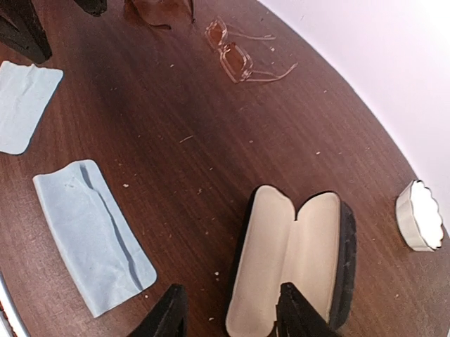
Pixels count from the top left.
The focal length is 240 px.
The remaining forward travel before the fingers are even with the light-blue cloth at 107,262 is 66 millimeters.
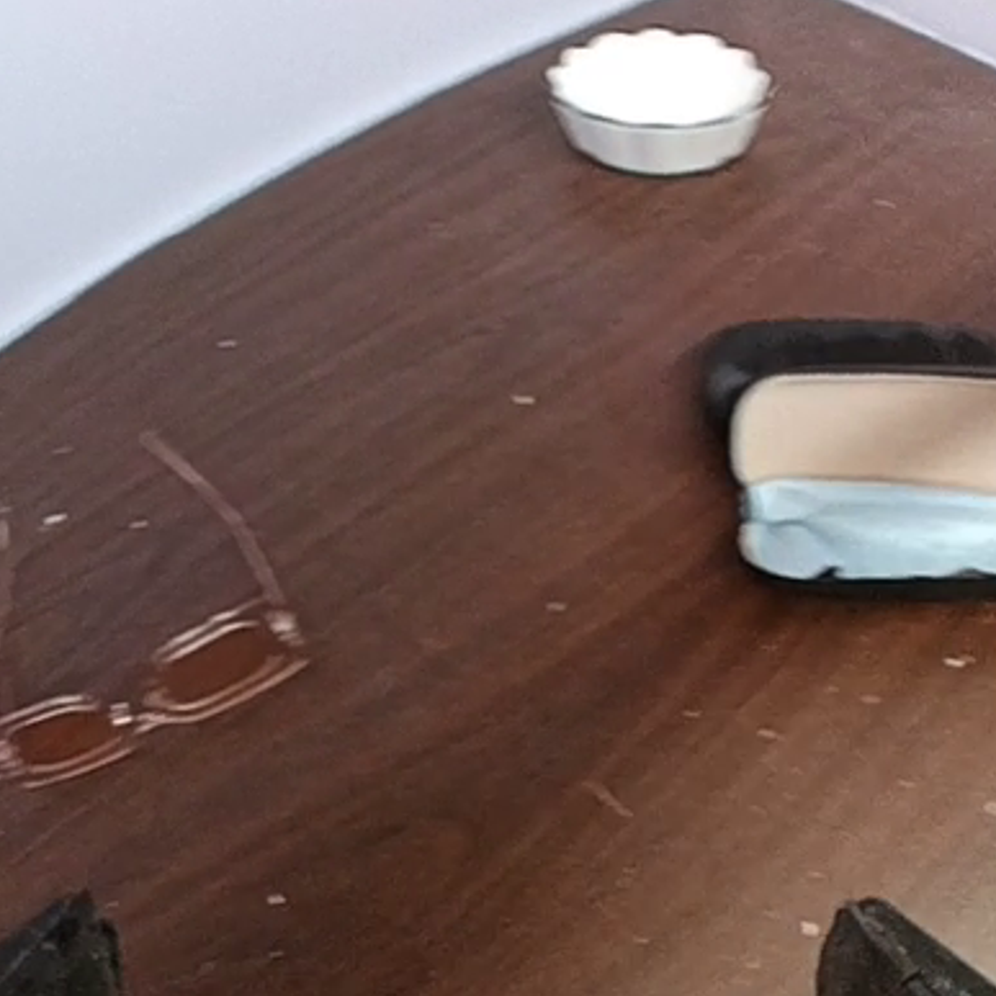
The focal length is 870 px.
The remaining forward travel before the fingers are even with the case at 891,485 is 243 millimeters.
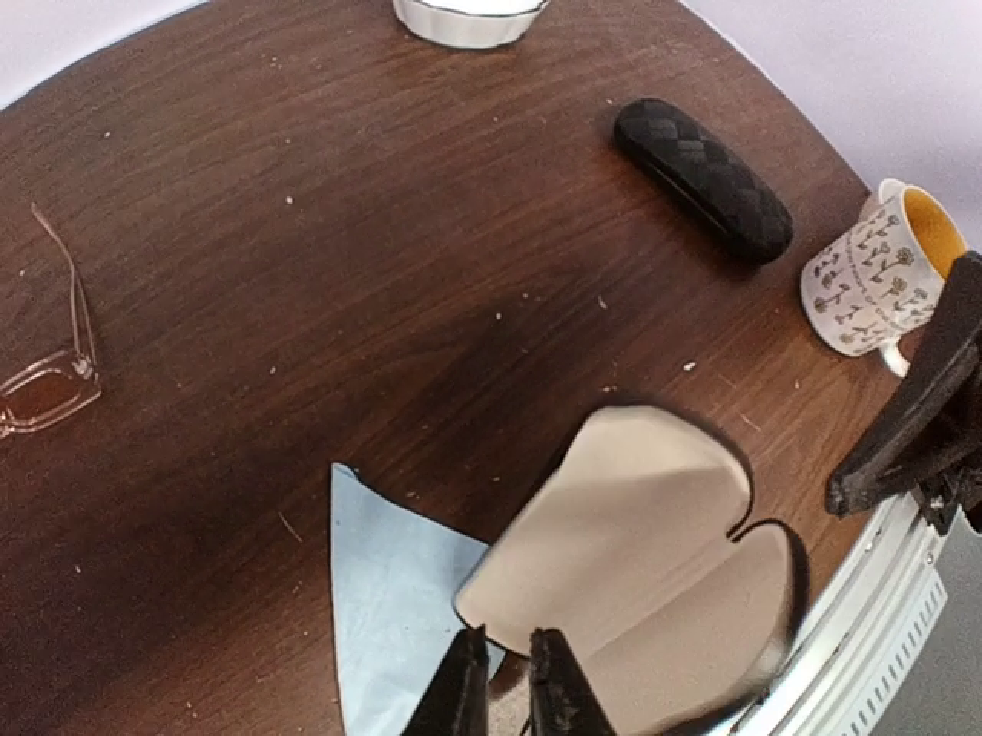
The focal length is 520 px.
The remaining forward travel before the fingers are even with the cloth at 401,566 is 119 millimeters.
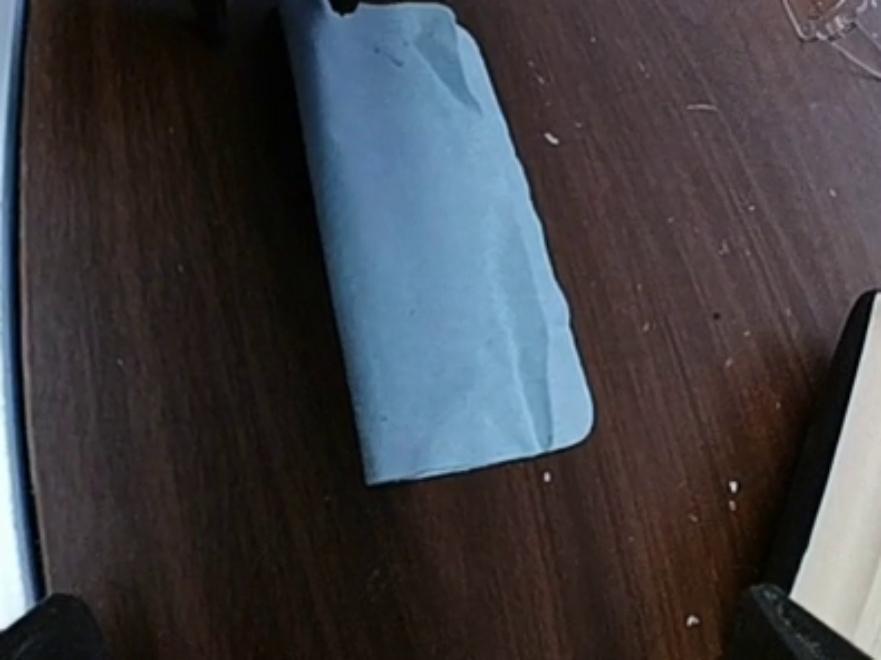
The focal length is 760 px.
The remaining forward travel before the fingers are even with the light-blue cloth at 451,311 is 101 millimeters.
